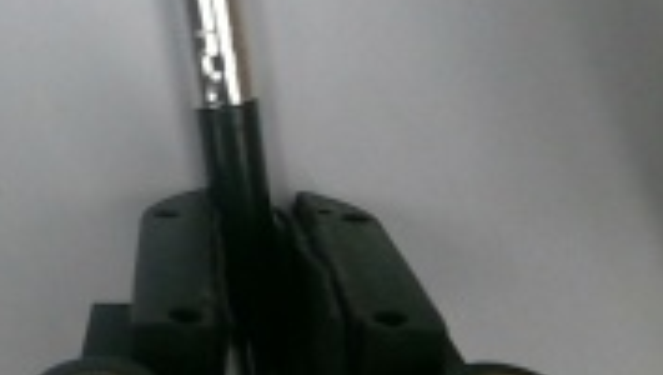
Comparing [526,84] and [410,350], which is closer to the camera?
[410,350]

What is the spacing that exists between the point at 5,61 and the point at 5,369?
4.1 cm

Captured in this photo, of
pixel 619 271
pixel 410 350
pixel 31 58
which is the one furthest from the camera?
pixel 619 271

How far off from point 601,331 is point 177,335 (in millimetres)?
68

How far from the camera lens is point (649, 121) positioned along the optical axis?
0.108 metres

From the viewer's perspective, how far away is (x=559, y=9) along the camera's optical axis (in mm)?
102

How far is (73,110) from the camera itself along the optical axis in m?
0.095

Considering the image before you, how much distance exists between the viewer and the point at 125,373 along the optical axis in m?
0.065

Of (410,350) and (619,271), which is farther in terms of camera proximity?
(619,271)

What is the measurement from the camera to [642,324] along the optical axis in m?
0.116

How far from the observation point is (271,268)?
0.300 ft

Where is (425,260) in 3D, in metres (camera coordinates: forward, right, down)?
(0.108, 0.012, 0.010)

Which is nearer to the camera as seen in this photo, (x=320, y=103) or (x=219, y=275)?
(x=219, y=275)

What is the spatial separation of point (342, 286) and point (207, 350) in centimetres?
1.5

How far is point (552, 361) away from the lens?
0.379ft

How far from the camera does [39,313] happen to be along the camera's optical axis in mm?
102

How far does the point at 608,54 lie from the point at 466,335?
3.9cm

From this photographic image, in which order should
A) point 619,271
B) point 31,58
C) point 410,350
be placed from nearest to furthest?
point 410,350 → point 31,58 → point 619,271

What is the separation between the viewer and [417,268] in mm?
108

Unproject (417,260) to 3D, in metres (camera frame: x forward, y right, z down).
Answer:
(0.108, 0.011, 0.010)

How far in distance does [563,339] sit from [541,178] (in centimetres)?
2.3

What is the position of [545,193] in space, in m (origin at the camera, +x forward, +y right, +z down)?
(0.108, 0.026, 0.001)
